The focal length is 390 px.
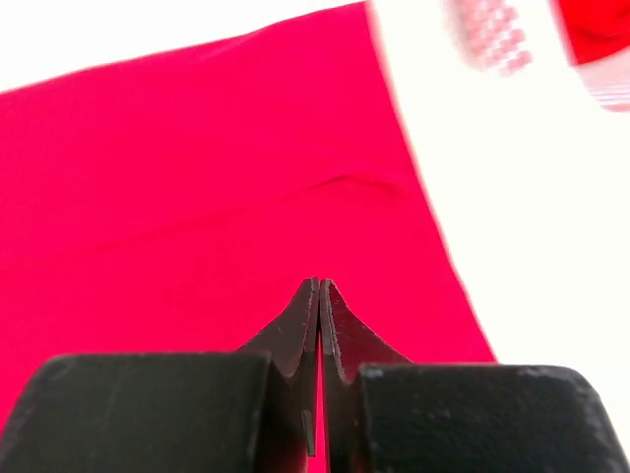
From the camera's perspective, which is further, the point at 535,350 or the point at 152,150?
the point at 535,350

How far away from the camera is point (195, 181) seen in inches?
9.24

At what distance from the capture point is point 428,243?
0.26m

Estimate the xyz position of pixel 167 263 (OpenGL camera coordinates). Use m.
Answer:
(-0.096, -0.013, -0.240)

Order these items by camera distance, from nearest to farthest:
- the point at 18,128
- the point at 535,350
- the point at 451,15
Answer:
the point at 18,128
the point at 451,15
the point at 535,350

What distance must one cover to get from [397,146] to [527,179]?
0.10 meters

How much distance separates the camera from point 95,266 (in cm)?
23.5

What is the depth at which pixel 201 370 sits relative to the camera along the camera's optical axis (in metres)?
0.03

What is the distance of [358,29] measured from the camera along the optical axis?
0.24m

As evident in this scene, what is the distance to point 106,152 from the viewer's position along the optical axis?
0.23 meters

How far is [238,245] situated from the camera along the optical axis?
9.60 inches

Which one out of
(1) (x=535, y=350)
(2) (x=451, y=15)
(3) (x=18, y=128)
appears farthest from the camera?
(1) (x=535, y=350)

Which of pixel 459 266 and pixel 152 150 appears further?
pixel 459 266

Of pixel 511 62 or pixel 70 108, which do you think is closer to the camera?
pixel 70 108

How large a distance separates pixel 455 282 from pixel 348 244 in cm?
7.8

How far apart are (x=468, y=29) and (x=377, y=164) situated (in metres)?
0.10

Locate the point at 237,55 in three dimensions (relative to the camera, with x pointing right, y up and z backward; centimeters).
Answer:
(-5.2, 11.4, -23.4)

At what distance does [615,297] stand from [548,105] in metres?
0.15

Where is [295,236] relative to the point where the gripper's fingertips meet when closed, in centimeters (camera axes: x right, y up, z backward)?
(-1.6, 2.2, -9.8)

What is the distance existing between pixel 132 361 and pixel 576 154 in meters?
0.31

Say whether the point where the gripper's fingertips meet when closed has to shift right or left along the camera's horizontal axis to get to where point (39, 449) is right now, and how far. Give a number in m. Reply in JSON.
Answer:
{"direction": "left", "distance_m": 0.020}

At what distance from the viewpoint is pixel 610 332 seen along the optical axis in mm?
279

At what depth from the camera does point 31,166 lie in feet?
0.73

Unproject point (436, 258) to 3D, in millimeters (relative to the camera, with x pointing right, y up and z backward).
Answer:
(76, -11, -260)

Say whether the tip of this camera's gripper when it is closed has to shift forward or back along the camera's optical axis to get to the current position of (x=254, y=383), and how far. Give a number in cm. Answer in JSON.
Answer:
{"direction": "back", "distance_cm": 11.5}

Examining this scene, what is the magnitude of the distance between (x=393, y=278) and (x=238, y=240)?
103mm

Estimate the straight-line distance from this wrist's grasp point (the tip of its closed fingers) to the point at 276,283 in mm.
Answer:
104
